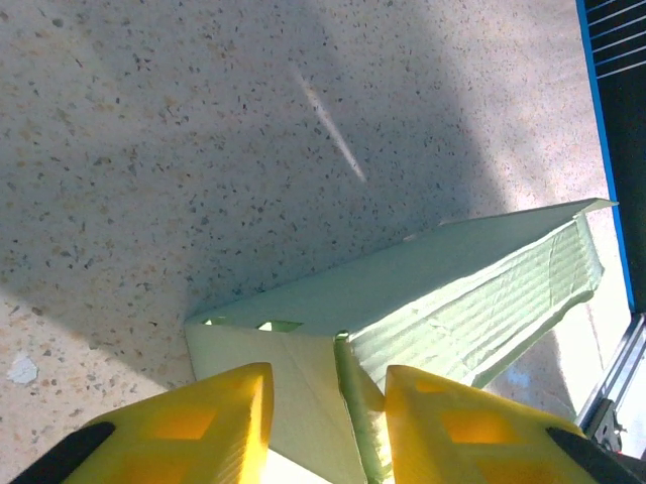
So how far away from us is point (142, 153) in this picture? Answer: The depth is 6.3 in.
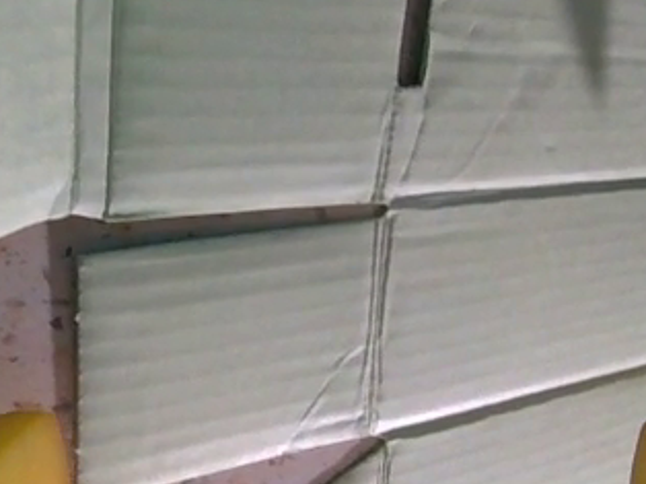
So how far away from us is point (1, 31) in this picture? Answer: The depth is 3.3 in.
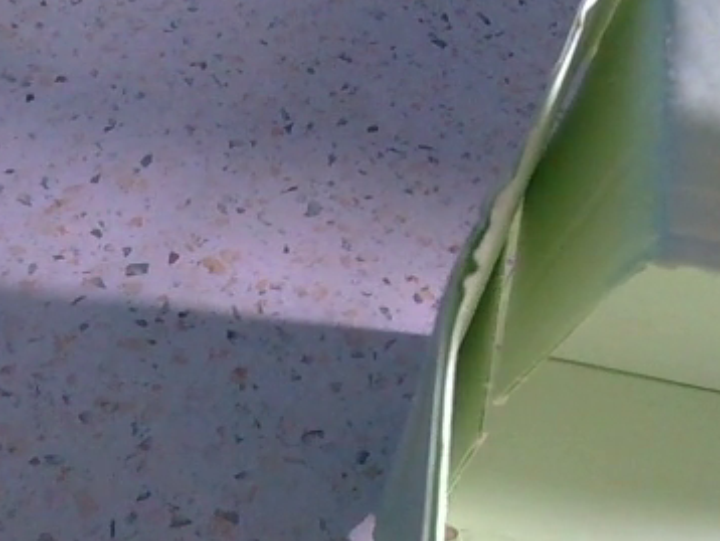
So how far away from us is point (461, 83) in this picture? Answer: The depth is 7.9 in.
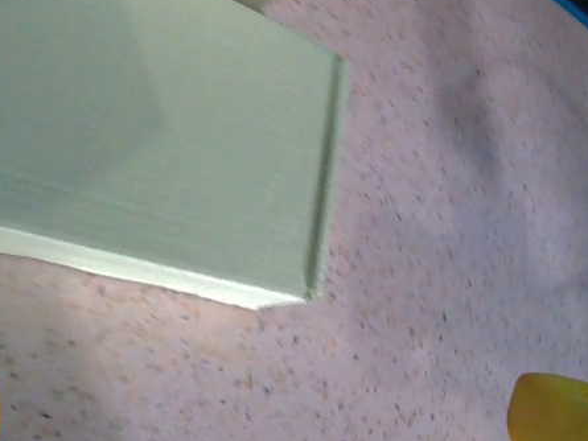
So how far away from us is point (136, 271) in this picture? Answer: The depth is 6.8 in.
